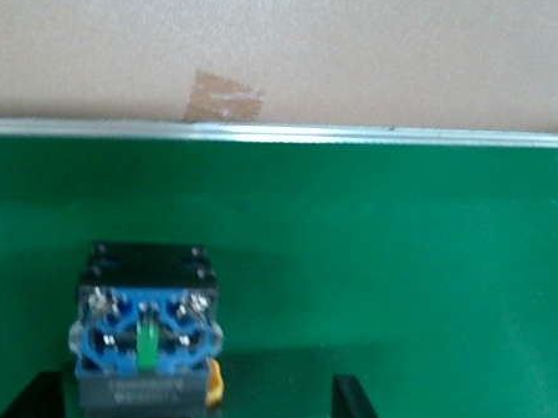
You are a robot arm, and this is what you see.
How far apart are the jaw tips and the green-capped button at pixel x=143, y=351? Close to 56 mm.
